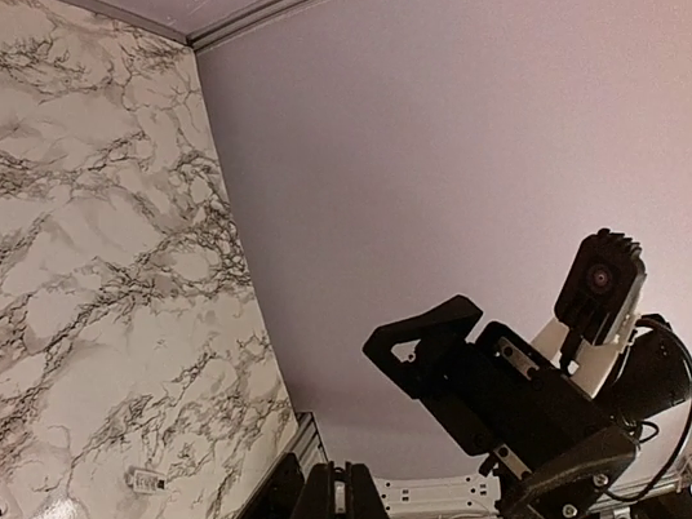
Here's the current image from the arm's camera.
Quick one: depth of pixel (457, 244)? approximately 67.0 cm
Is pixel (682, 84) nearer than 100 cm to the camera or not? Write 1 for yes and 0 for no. 1
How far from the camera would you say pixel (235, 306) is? approximately 65.0 cm
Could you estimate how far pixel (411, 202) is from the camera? approximately 67.7 cm
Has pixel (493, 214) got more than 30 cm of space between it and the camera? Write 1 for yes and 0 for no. 1
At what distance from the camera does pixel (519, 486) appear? approximately 13.5 cm
